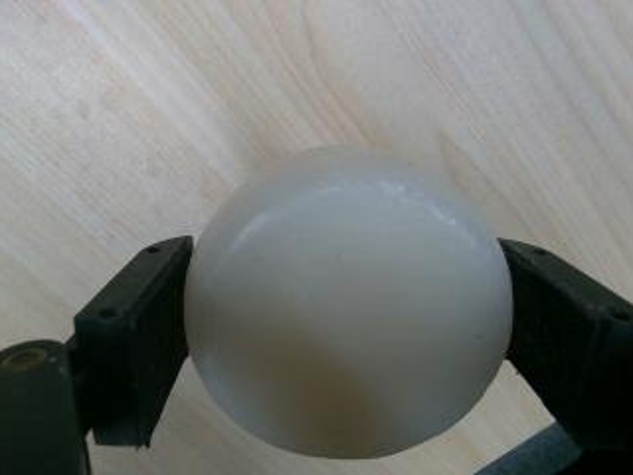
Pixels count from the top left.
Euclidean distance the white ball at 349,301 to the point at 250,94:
10 centimeters
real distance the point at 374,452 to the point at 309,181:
5 centimeters
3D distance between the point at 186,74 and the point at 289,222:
10 centimeters
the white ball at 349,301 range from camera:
7 centimeters
